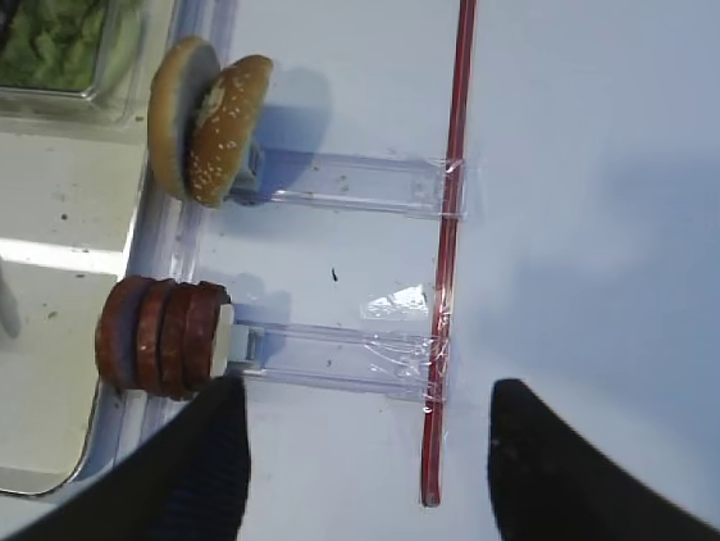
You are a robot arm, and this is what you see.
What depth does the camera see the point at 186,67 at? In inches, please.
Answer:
12.9 inches.
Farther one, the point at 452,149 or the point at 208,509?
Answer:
The point at 452,149.
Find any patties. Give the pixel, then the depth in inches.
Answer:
163,337, 13.0 inches
